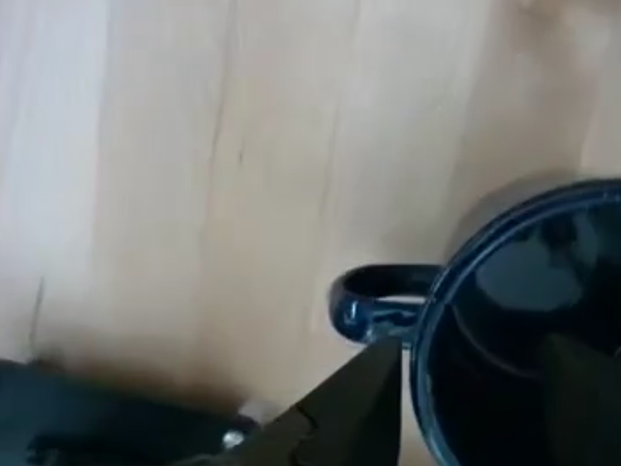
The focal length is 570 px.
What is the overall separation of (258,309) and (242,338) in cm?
1.5

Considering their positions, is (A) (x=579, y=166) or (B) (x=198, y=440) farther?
(B) (x=198, y=440)

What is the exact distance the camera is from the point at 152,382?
26.5cm

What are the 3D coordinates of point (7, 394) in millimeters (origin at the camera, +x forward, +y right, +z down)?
(253, -122, 67)

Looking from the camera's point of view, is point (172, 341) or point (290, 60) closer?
point (290, 60)

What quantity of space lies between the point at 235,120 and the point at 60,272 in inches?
4.00

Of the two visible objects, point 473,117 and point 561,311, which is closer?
point 561,311

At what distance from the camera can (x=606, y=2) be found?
19.5 centimetres

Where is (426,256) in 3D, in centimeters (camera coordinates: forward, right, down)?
(22.8, 4.7, 1.0)

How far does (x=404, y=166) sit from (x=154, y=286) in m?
0.118

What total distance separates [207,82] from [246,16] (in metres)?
0.029

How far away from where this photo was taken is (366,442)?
73mm

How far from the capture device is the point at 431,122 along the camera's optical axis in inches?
8.55

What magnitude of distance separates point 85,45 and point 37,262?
0.303 feet

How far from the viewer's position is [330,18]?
0.217 metres

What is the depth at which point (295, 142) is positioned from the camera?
230 millimetres

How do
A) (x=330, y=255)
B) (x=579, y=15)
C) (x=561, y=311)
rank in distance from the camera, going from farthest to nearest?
(x=330, y=255) > (x=579, y=15) > (x=561, y=311)

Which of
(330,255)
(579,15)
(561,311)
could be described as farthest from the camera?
(330,255)

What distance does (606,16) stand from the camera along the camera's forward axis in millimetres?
196

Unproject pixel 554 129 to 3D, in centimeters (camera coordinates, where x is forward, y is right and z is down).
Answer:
(20.7, 9.3, -4.0)

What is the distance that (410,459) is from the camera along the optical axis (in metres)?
0.245

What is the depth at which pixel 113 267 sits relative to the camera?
0.842 ft

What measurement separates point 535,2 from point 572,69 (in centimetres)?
2.8
